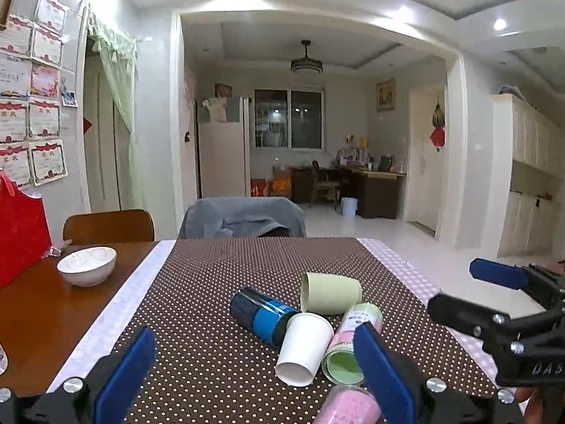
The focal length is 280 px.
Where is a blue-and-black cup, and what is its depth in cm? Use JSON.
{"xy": [261, 316], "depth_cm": 41.4}
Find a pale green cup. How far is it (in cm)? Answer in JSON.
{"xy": [329, 293], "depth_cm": 46.6}
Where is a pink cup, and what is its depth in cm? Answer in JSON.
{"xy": [343, 420], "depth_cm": 22.9}
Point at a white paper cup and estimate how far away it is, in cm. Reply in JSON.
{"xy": [303, 348], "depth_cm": 34.2}
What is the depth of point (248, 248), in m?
0.823
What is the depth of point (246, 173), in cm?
388.5
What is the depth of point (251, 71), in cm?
428.8
